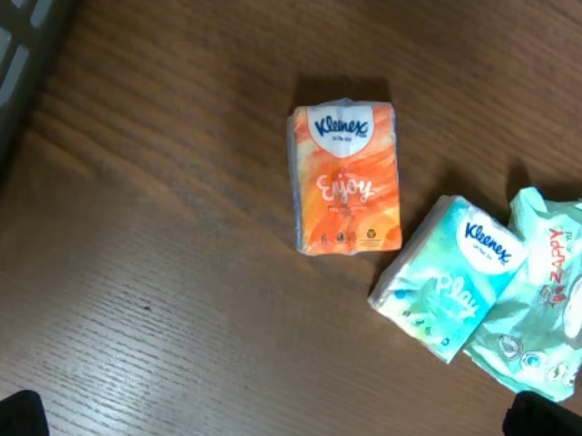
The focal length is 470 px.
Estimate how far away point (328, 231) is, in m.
0.232
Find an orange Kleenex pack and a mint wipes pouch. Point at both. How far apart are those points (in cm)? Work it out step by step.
Orange Kleenex pack: at (343, 131), depth ≈ 23.0 cm
Mint wipes pouch: at (531, 340), depth ≈ 24.8 cm
Difference in the image plane ≈ 14.9 cm
Depth difference = 24.8 - 23.0 = 1.8 cm
Distance = √(difference in the image plane² + depth difference²) = √(14.9² + 1.8²) = 15.0 cm
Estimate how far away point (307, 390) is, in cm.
27.1
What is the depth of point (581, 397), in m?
0.286
